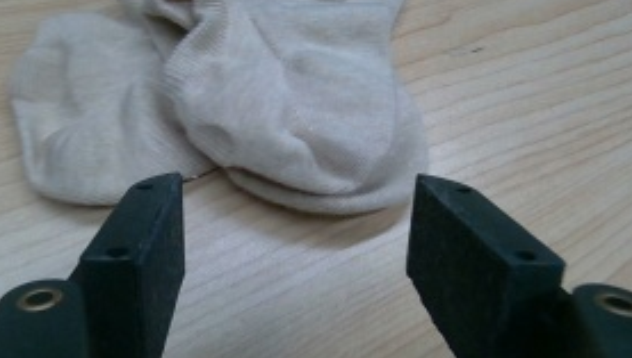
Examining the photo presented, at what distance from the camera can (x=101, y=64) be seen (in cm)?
15.9

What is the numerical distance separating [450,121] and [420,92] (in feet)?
0.054

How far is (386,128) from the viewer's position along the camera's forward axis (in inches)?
5.98

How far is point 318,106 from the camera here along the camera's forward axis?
150 millimetres

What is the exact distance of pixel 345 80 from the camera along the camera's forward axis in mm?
154

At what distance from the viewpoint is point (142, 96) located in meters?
0.152

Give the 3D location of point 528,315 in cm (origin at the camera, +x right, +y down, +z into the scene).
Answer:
(3.0, 1.9, 7.4)

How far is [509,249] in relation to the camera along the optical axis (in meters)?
0.076

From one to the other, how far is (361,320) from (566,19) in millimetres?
180

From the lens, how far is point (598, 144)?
0.197 metres

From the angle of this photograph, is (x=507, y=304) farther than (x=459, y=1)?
No

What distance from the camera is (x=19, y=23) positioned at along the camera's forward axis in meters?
0.177

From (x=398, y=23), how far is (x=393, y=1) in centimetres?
1.0

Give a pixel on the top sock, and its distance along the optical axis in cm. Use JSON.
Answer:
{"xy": [293, 83], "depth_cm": 15.1}

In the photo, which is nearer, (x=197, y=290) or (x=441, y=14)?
(x=197, y=290)

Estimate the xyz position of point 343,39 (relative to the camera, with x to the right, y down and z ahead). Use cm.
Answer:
(0.8, -4.5, 16.4)

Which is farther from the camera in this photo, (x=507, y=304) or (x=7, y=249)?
(x=7, y=249)
